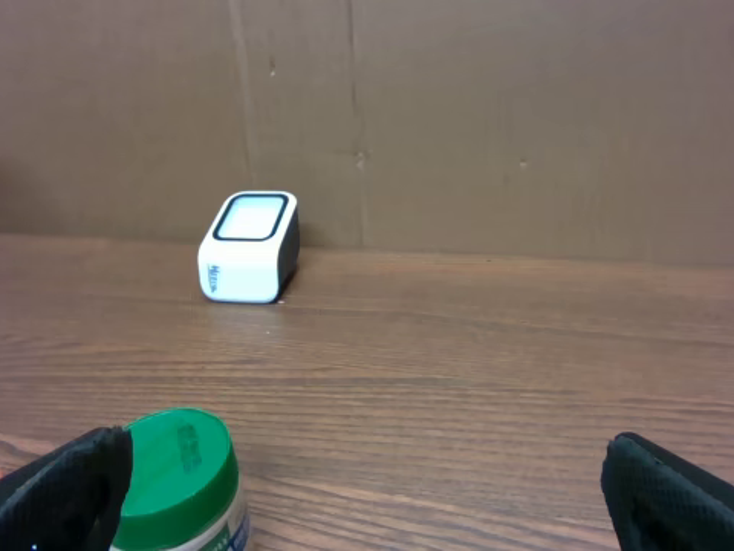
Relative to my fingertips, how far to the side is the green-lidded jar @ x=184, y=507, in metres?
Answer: Left by 0.080 metres.
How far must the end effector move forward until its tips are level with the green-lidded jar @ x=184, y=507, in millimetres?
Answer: 79 millimetres.
